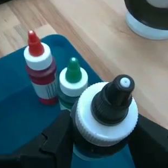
### The red-capped bottle at pixel (40, 67) or the point at (162, 96), farther from camera?
point at (162, 96)

### Figure out whether the point at (57, 24) or the black-tipped bottle at pixel (106, 109) is nearer the camera.
black-tipped bottle at pixel (106, 109)

### How far is the green-capped bottle at pixel (72, 82) located from the black-tipped bottle at pixel (106, 109) (m)?
0.089

### How much farther off is the point at (113, 5) than the green-capped bottle at pixel (72, 82) (m)?
0.212

